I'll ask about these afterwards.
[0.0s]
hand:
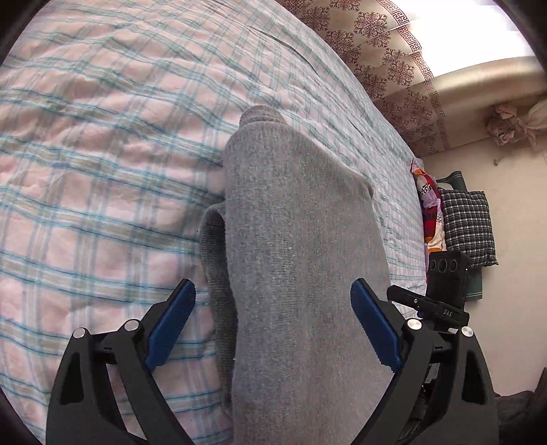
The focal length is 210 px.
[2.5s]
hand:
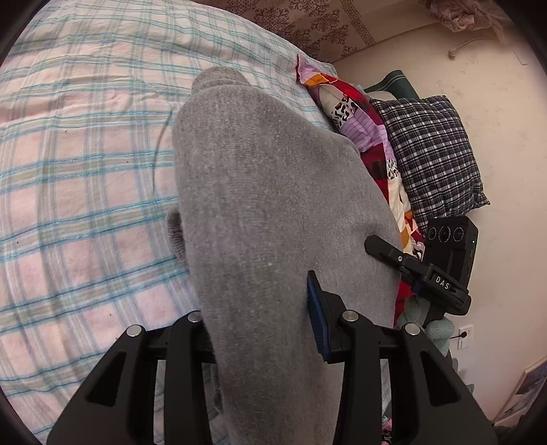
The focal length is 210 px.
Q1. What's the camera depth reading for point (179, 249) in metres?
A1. about 0.107 m

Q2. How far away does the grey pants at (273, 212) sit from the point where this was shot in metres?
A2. about 0.079 m

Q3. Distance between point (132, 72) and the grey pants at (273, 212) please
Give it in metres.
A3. about 0.157 m

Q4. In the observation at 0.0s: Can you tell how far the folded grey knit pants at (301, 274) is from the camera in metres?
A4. about 0.095 m

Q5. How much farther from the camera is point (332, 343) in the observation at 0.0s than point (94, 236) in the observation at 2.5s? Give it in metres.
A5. 0.039 m

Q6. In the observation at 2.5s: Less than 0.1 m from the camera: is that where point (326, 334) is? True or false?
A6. true

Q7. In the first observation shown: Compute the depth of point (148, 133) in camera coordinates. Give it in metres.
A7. about 0.113 m

